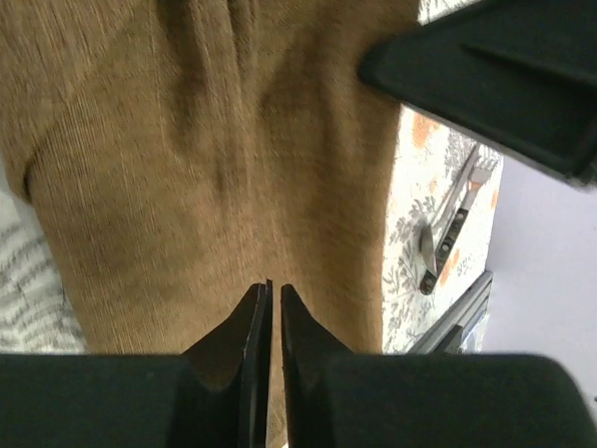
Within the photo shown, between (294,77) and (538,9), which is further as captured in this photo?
(294,77)

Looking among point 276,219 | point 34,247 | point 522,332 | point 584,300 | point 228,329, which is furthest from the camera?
point 522,332

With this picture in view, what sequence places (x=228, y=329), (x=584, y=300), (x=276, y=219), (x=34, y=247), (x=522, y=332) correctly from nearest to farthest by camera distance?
(x=228, y=329) → (x=34, y=247) → (x=276, y=219) → (x=584, y=300) → (x=522, y=332)

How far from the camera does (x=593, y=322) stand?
0.71 metres

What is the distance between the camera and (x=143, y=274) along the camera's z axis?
150 millimetres

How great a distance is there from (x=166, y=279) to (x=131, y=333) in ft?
0.07

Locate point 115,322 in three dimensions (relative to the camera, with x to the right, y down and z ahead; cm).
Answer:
(-6.4, 3.4, 14.7)

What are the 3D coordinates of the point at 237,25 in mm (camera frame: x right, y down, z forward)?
(-22, -72, 156)

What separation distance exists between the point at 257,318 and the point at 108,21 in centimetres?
9.3

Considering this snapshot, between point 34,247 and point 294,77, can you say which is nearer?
point 34,247

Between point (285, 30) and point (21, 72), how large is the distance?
94mm

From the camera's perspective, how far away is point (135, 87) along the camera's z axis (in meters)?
0.14

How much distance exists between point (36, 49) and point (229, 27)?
0.213 feet

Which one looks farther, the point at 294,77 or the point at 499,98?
the point at 294,77

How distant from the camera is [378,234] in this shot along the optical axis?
184 mm

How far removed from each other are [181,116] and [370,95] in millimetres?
70

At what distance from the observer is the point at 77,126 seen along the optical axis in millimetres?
121

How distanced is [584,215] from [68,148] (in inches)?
29.77

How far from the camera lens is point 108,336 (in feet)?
0.48

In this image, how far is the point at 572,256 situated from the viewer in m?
0.70

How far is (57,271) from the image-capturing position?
0.429ft

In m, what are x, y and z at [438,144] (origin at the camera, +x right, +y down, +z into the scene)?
(0.129, -0.073, 0.406)

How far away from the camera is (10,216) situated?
11.7 cm
